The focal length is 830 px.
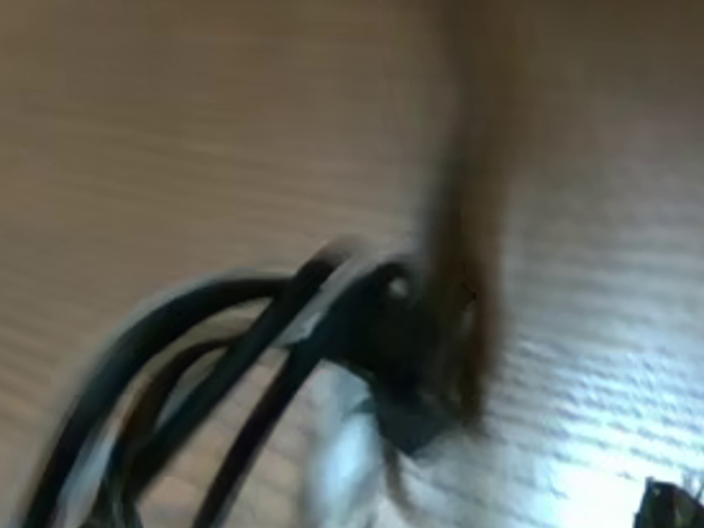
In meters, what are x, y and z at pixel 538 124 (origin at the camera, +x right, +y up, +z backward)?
(0.039, 0.029, -0.174)

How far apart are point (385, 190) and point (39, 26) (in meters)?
0.119

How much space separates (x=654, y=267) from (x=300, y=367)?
9.2 cm

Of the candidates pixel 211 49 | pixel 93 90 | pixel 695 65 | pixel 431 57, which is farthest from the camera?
pixel 93 90

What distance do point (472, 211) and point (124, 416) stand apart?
130 mm

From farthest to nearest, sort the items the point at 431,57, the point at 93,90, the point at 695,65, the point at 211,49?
the point at 93,90 → the point at 211,49 → the point at 431,57 → the point at 695,65

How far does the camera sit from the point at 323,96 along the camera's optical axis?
19.8cm

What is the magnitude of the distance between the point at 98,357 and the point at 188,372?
0.035 metres

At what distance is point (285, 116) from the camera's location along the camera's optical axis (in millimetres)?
204

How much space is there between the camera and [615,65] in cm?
16.4

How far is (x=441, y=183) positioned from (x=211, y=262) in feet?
0.232

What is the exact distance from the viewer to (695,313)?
16.4cm

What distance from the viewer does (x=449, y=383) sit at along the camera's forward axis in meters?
0.194

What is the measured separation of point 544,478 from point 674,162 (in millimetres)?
75

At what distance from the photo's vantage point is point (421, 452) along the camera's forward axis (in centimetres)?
20.2

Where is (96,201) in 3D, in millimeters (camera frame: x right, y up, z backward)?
(-73, 18, -241)

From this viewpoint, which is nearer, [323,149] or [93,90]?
[323,149]

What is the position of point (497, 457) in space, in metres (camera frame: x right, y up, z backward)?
(0.034, -0.045, -0.192)

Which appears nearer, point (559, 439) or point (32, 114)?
point (559, 439)

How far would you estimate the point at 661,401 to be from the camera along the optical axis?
171mm

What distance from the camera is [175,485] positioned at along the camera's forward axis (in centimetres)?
24.5

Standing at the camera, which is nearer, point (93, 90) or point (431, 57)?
point (431, 57)

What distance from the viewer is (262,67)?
0.205 meters
